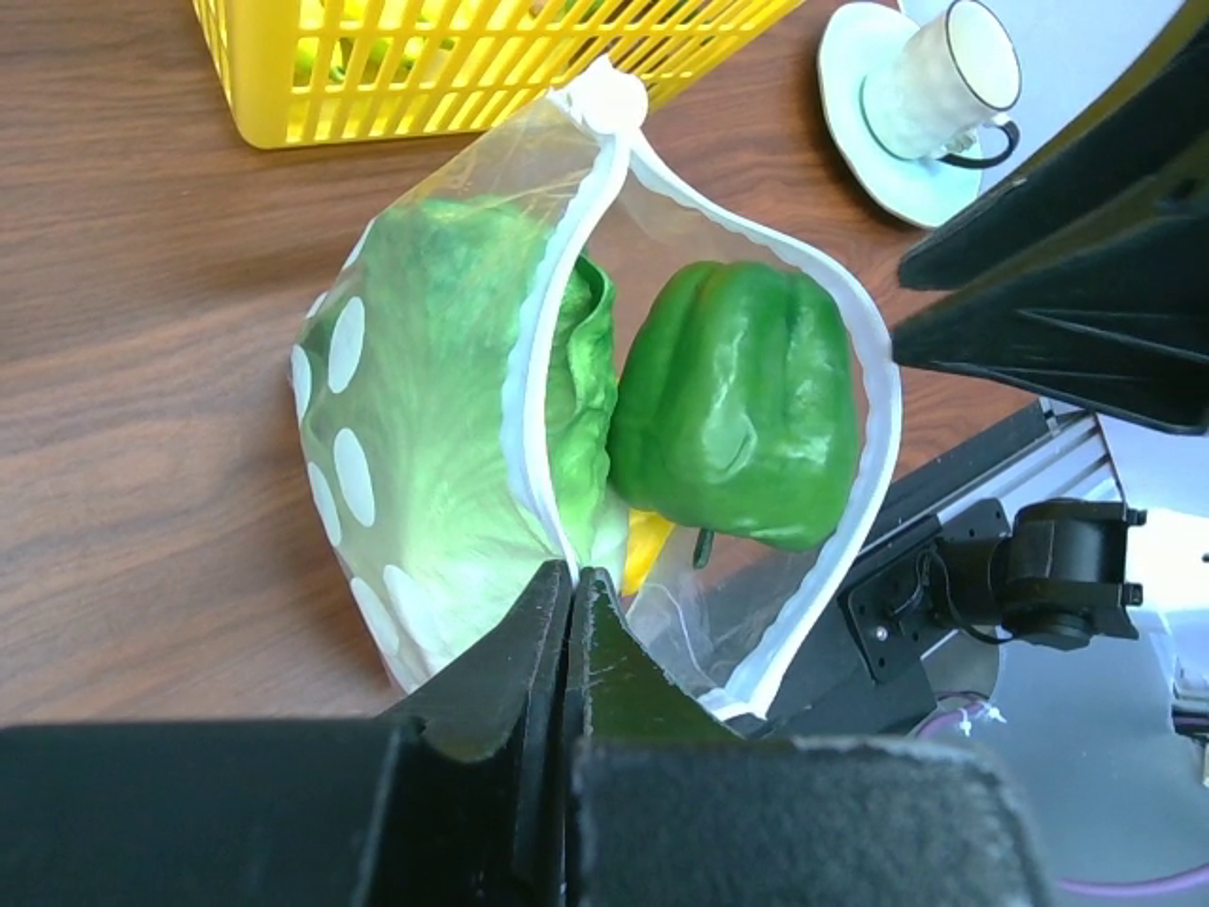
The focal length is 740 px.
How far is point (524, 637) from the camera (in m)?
0.105
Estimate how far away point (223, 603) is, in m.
0.332
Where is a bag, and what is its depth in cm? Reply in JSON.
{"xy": [456, 359], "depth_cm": 18.2}
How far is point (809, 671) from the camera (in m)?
0.488
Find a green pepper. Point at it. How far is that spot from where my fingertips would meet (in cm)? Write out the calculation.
Where the fingertips would meet: at (575, 581), depth ≈ 14.8 cm
Green pepper: at (732, 433), depth ≈ 21.7 cm
Forward = object depth − fingertip depth = 21.7 − 14.8 = 6.9 cm
Right of the fingertips ≈ 4.2 cm
Down from the fingertips ≈ -3.2 cm
Total distance = √(forward² + right² + down²) = √(6.9² + 4.2² + (-3.2)²) = 8.7 cm
